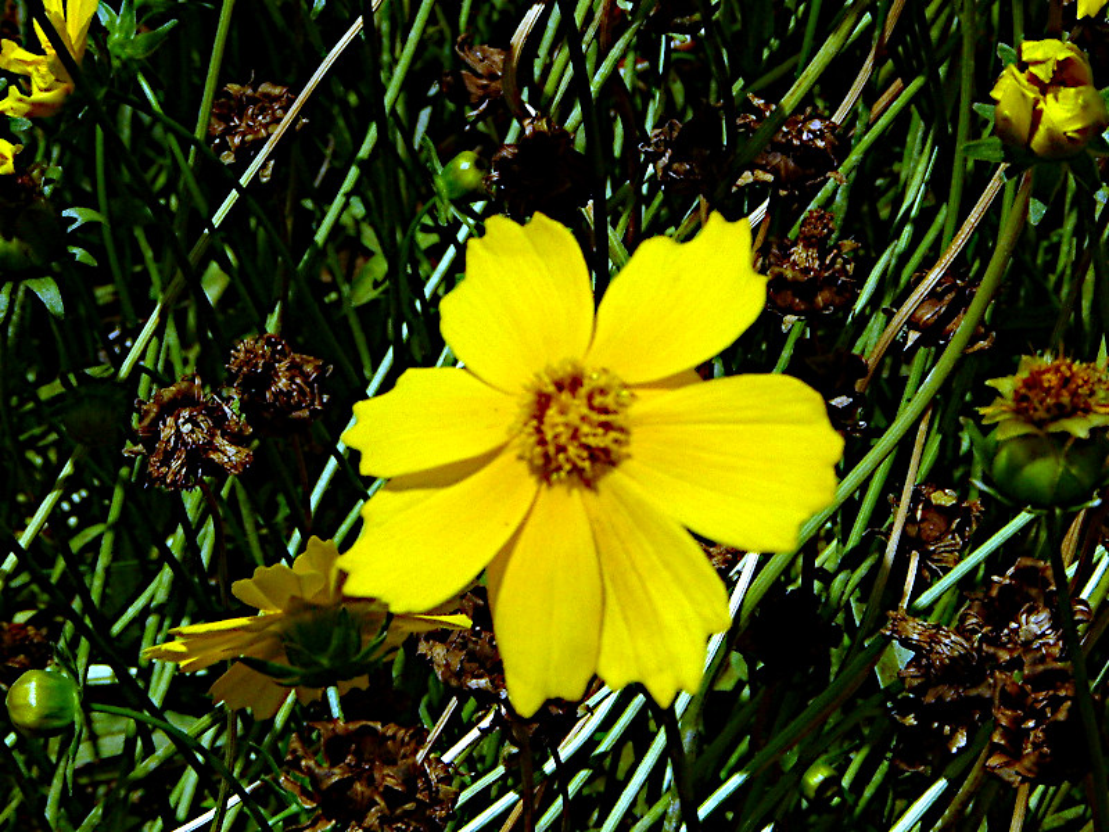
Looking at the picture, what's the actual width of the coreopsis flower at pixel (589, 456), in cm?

5 cm.

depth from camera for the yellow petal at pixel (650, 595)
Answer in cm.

16 cm.

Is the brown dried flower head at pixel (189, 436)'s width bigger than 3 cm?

No.

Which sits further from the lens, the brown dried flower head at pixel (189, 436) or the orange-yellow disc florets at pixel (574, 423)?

The brown dried flower head.

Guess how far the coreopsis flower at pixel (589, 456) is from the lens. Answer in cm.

17 cm.

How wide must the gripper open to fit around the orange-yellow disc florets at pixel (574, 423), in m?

0.01 m.

